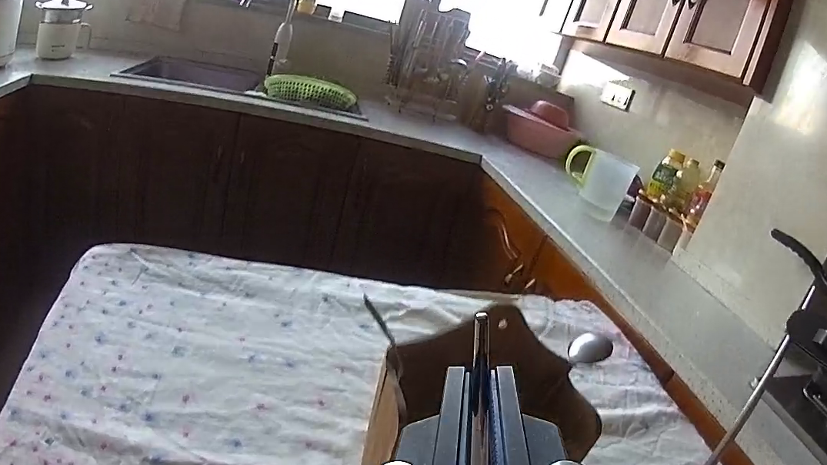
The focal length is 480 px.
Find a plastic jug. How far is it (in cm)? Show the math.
Position in the image: (608, 176)
Edge pixels: (582, 200), (609, 153)
Apparent size = sqrt((609 - 582)**2 + (200 - 153)**2) = 54 px
True size ~ 13.6 cm
Depth = focal length * true size / apparent size = 480 * 13.6 / 54 = 120.9 cm
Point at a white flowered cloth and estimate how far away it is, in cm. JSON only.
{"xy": [180, 388], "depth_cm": 34.4}
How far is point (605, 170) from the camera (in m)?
1.11
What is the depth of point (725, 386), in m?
0.58
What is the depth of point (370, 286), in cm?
59.9
